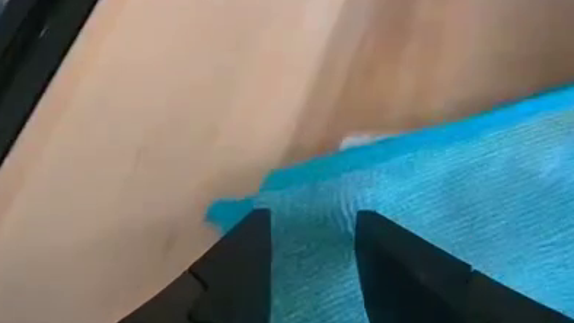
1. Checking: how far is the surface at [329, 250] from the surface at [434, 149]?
About 39 mm.
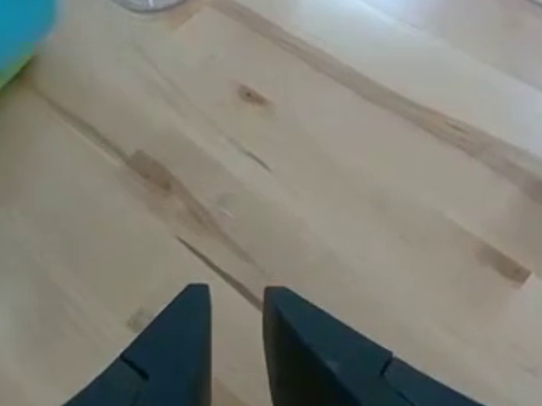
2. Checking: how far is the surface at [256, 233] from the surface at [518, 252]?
About 111 mm.
